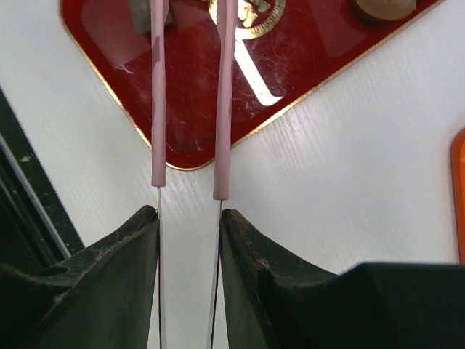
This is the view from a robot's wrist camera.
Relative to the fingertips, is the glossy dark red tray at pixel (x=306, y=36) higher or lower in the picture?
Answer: Higher.
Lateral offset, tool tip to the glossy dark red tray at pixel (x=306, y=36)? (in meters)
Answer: Right 0.083 m.
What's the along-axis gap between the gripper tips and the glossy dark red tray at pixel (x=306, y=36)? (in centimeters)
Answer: 13.8 cm.
